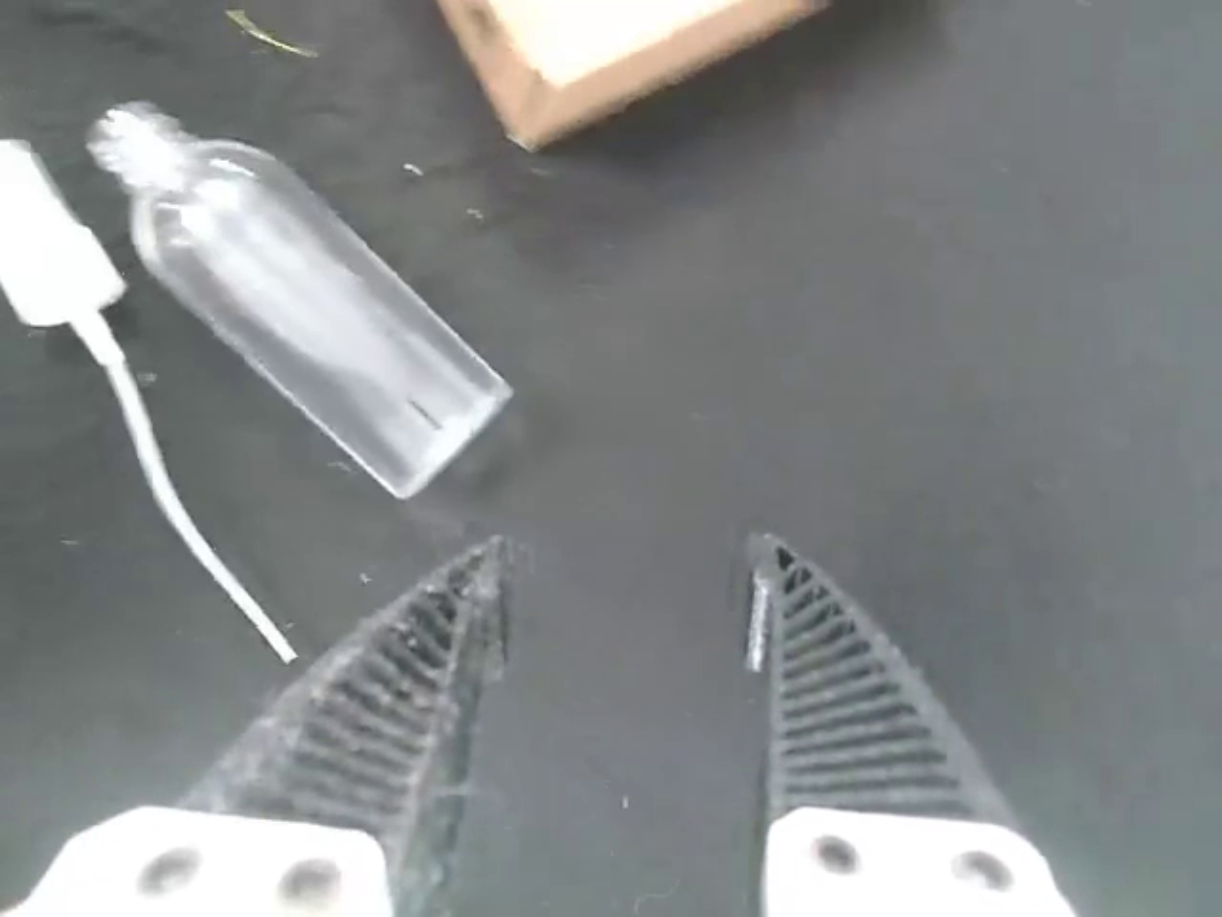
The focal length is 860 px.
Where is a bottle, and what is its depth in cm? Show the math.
Location: (308, 295)
Opposite edges: (107, 114), (462, 450)
Span in the image = sqrt((462 - 107)^2 + (450 - 114)^2) = 489 px
Actual span ≈ 12.5 cm
Depth = focal length * actual span / span in the image = 860 * 12.5 / 489 = 22.0 cm
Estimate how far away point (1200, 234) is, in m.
0.296
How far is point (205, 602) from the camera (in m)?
0.240
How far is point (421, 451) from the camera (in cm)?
24.4
